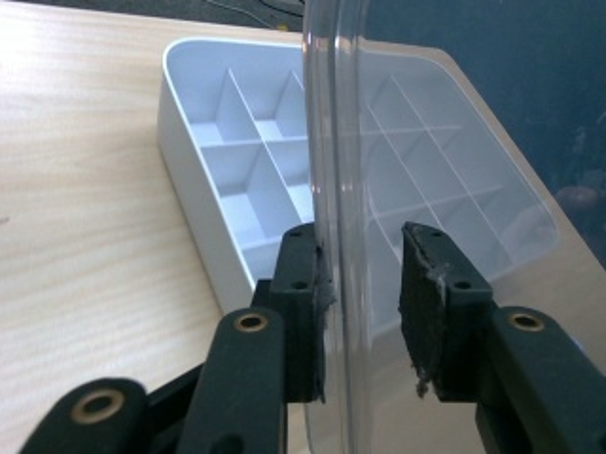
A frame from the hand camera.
What's the camera depth reading for point 42,335 in metres? -> About 0.236 meters.
Please report the distance between the lens and the tray at 241,123. I need it in metres. -> About 0.333 meters.
What's the depth of point 108,244 in this frame in metres? -> About 0.277 meters.
